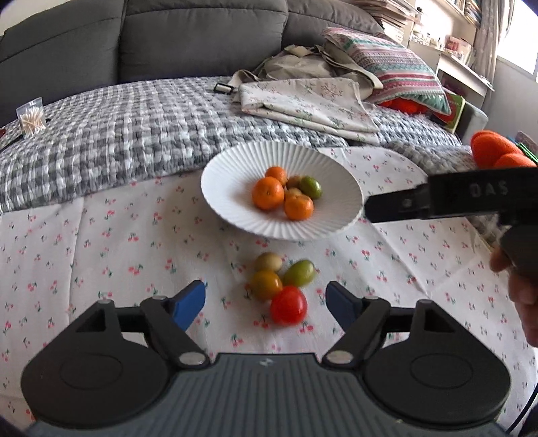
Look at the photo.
To get to the orange tomato at 266,284, which way along the depth axis does the white ribbed plate at 232,171 move, closer to the camera or farther from it? Answer: closer
Which way must the striped cushion at 386,64 move to reach the white ribbed plate at 232,171, left or right? Answer: left
Which way must the orange tomato at 266,284 move to reach the striped cushion at 386,64, left or right? Answer: right
Which direction on screen, down or up, brings the white ribbed plate at 232,171 to the red tomato at 289,305? Answer: down
For the red tomato at 289,305 to reach the green fruit at 310,187, which vertical direction in the image does it need to move? Answer: up
Destination is the green fruit at 310,187. Moving the striped cushion at 386,64 there: closer to the camera or farther from the camera? Answer: closer
To get the red tomato at 289,305 over to the striped cushion at 386,64, would it have to move closer to the camera or farther from the camera? Answer: farther
